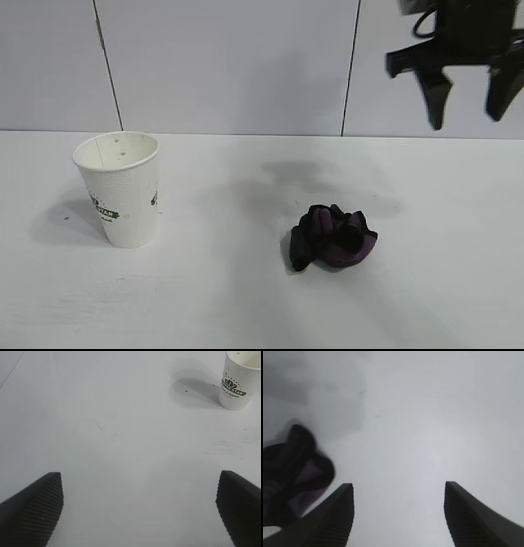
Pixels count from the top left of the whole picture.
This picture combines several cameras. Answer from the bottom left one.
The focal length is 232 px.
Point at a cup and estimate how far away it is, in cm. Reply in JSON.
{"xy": [247, 373], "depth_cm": 37.6}
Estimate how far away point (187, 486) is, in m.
0.37
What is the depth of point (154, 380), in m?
0.52
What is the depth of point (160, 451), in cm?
41.3
